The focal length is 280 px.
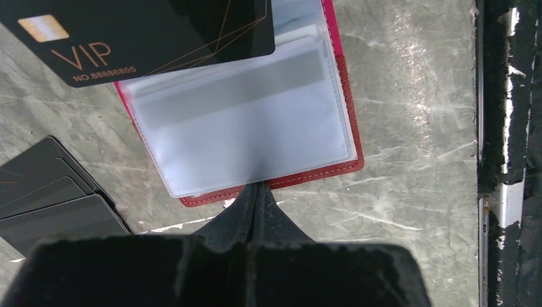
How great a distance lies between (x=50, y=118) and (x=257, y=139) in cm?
11.4

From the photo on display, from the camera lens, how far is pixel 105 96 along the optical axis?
5.42 inches

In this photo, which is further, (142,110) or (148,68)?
(142,110)

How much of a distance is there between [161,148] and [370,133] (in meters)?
0.102

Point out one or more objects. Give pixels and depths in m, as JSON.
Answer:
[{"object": "black card", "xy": [147, 32], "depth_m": 0.092}, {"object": "table", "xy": [409, 192], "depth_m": 0.148}]

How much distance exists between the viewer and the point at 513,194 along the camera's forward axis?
14.2 cm

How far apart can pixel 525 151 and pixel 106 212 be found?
229mm

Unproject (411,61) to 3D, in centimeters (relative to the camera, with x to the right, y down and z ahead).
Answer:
(6.1, -4.0, 11.8)

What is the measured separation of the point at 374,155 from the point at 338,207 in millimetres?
37

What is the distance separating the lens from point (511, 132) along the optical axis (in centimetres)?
12.7

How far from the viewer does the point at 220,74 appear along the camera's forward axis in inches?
4.53

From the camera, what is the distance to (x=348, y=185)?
0.149 m

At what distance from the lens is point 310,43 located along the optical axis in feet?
0.356

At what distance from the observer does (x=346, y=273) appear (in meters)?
0.031

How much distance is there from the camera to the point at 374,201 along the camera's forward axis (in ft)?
0.499

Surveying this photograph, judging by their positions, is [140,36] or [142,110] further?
[142,110]

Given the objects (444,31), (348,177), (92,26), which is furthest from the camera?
(348,177)

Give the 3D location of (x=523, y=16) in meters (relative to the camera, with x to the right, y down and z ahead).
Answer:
(0.098, -0.053, 0.106)
